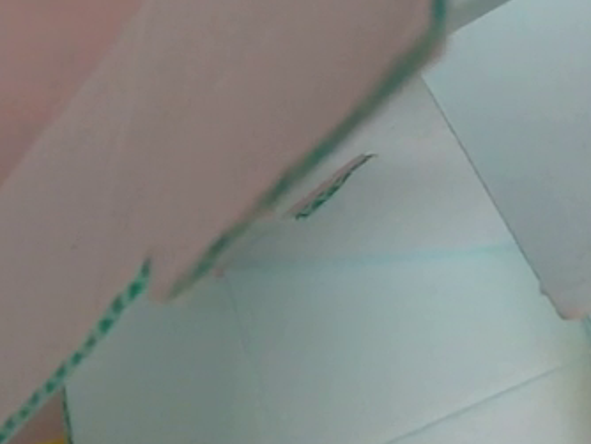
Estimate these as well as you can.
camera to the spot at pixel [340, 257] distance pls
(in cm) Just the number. 17.3
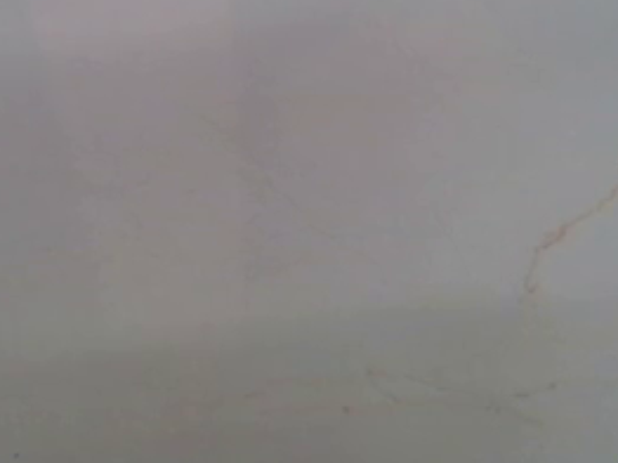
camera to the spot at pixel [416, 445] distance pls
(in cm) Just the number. 16.8
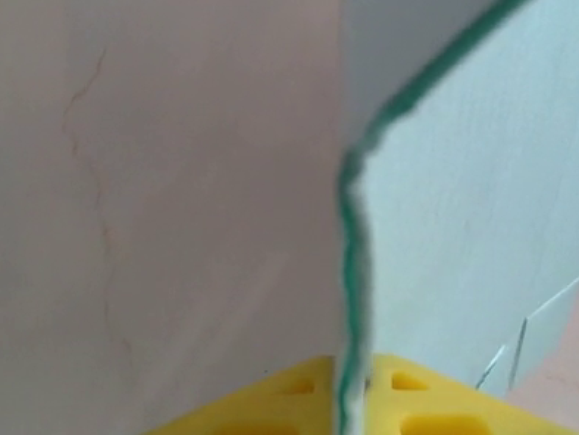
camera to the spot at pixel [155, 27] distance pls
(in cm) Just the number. 40.6
